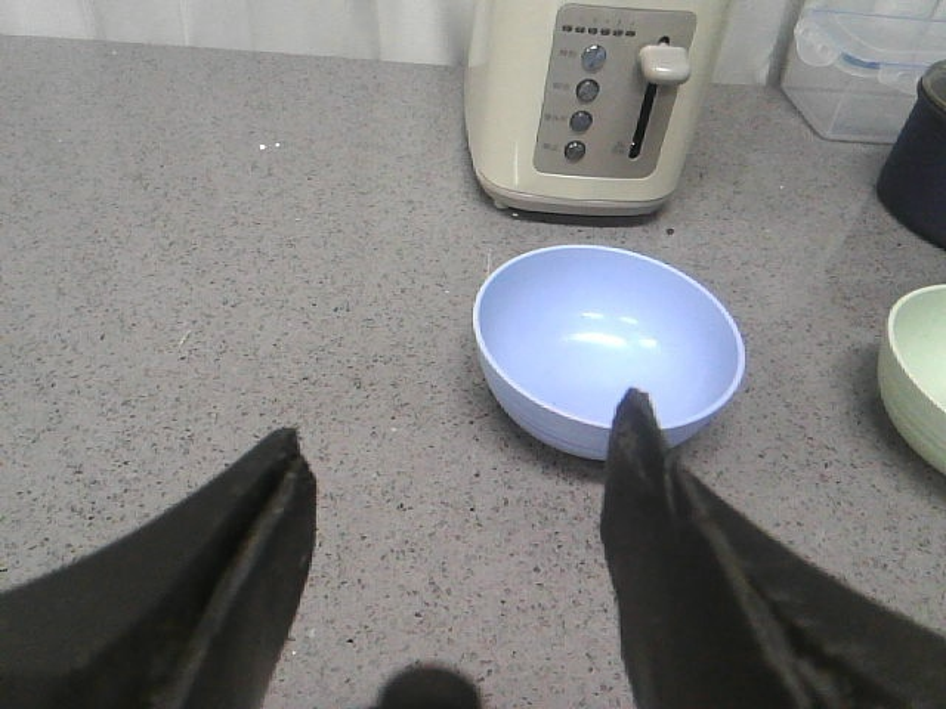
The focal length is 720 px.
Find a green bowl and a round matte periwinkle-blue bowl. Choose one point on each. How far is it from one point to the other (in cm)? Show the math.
Green bowl: at (914, 384), depth ≈ 34.1 cm
Round matte periwinkle-blue bowl: at (577, 324), depth ≈ 42.2 cm
Difference across the image ≈ 14.8 cm
Depth difference = 42.2 − 34.1 = 8.1 cm
Straight-line distance = √(difference across the image² + depth difference²) = √(14.8² + 8.1²) = 16.9 cm
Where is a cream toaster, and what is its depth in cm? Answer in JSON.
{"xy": [583, 92], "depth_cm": 45.1}
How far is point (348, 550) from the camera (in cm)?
32.0
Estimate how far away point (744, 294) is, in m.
0.48
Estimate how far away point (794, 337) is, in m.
0.45
